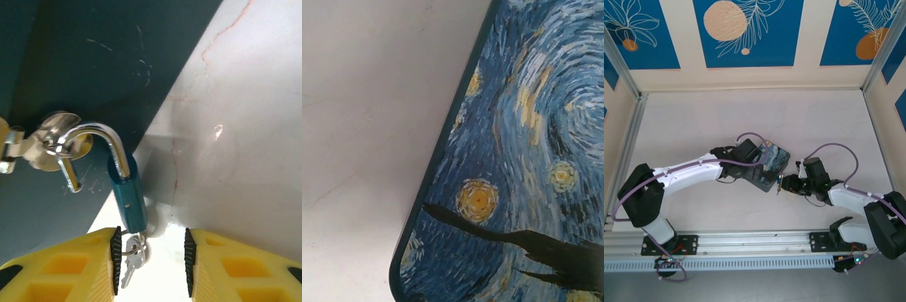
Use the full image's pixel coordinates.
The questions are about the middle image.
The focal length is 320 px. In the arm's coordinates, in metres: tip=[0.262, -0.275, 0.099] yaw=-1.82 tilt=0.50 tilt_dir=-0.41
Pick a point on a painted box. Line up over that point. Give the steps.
Painted box: pixel (567, 150)
Where the gripper would land: (430, 249)
Gap right in the image ≈ 0.039 m
Gap up in the image ≈ 0.044 m
Image right, in the arm's axes = (cos(yaw), sin(yaw)) = (cos(-1.82), sin(-1.82)) = (-0.247, -0.969)
Image up, in the arm's axes = (-sin(yaw), cos(yaw)) = (0.969, -0.247)
Move = gap right × image right + gap up × image up = 0.039 × (-0.247, -0.969) + 0.044 × (0.969, -0.247) = (0.033, -0.049) m
New position = tip + move = (0.262, -0.275) + (0.033, -0.049) = (0.295, -0.324) m
Distance to move = √(0.033² + (-0.049)²) = 0.059 m
Already lined up (within 0.02 m)? 0.059 ≥ 0.02, so no
